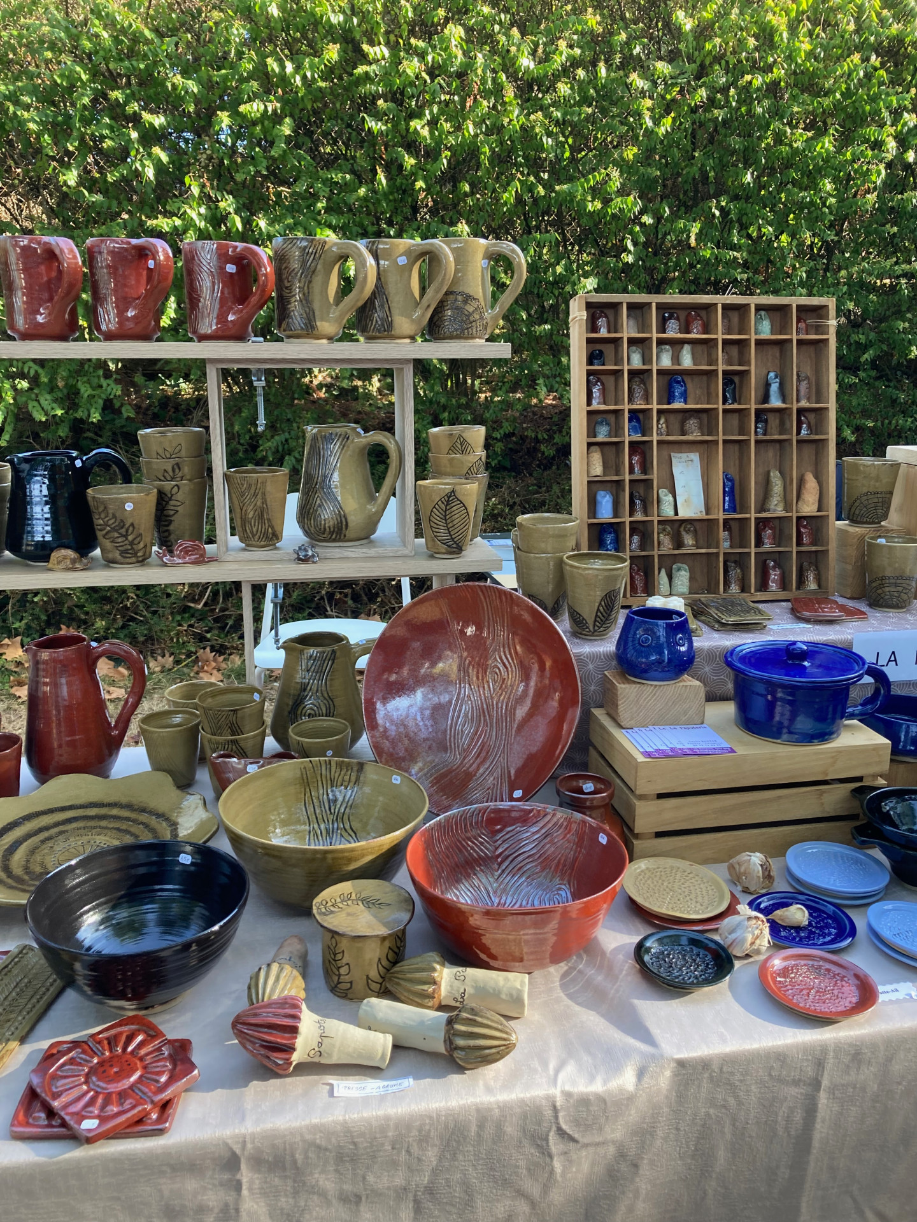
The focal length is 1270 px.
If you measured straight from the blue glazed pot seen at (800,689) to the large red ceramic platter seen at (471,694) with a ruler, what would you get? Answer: 0.39 m
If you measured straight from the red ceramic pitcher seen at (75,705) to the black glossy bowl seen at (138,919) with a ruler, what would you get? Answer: 0.35 m
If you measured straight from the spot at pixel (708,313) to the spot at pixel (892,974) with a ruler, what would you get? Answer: 1.04 m
